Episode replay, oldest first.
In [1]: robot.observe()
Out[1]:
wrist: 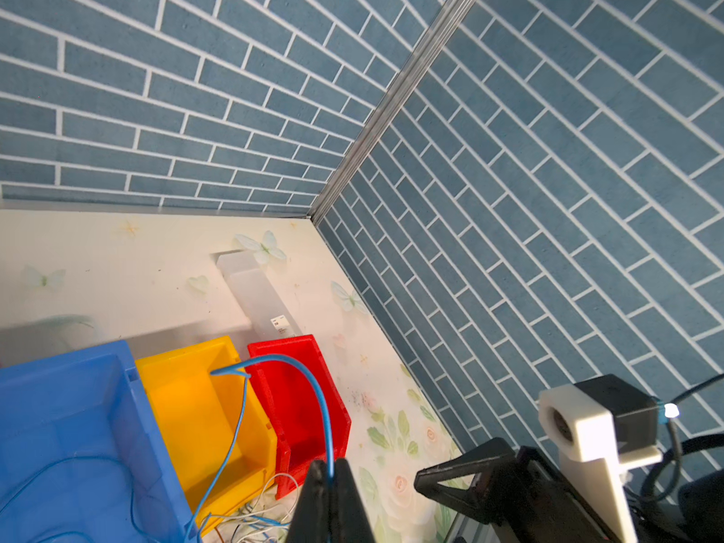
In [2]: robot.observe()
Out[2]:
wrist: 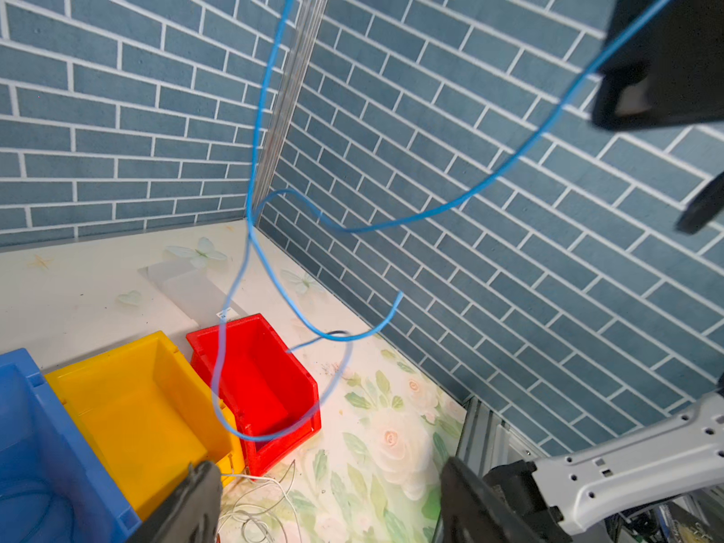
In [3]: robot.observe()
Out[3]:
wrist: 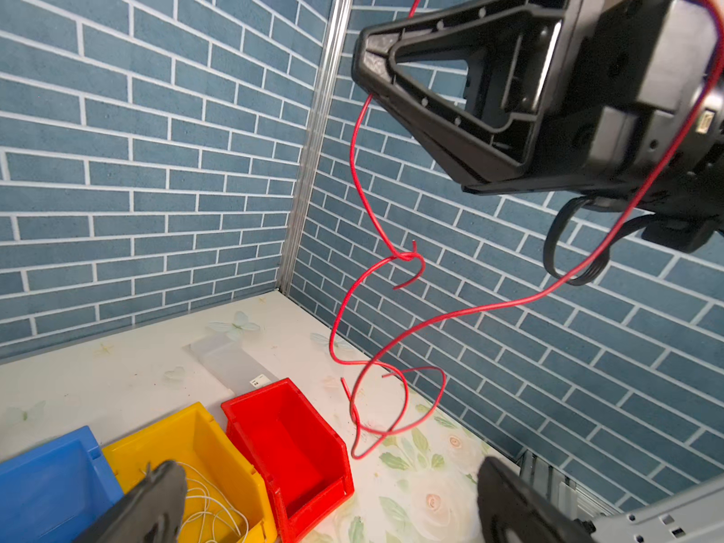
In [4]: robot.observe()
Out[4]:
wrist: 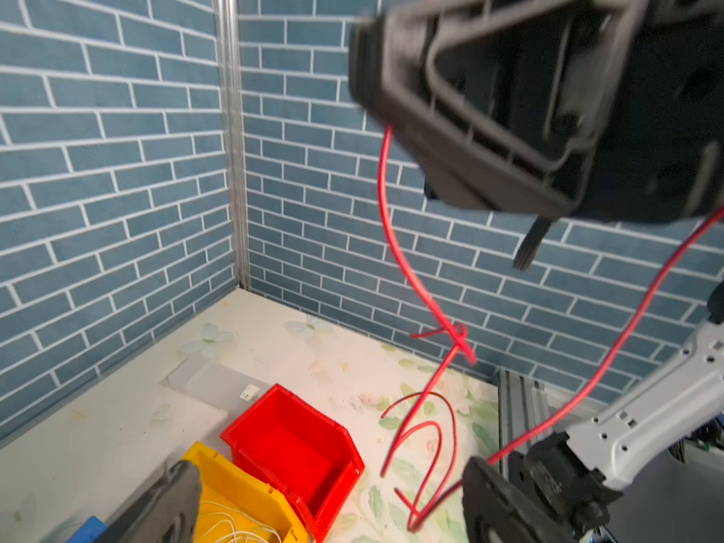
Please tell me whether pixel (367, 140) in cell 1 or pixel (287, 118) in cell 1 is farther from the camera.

Pixel (367, 140) in cell 1

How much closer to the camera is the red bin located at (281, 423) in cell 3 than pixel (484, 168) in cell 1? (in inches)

6 inches

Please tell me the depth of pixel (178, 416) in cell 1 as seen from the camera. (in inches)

14 inches

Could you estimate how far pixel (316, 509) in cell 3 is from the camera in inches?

14 inches

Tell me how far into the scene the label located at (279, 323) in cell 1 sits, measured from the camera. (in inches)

20 inches

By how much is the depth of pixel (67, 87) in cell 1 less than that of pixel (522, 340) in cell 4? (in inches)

13 inches

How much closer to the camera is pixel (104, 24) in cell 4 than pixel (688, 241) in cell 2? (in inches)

3 inches

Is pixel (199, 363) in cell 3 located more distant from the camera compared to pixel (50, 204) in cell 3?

Yes

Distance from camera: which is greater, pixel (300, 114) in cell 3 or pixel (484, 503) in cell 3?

Pixel (300, 114) in cell 3

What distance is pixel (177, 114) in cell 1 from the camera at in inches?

18 inches

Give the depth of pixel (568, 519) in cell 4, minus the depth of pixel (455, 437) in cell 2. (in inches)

-8 inches

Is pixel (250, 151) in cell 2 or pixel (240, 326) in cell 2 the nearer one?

Pixel (240, 326) in cell 2

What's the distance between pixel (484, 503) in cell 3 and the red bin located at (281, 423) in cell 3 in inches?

18 inches

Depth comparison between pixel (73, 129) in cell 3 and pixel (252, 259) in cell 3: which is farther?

Pixel (252, 259) in cell 3

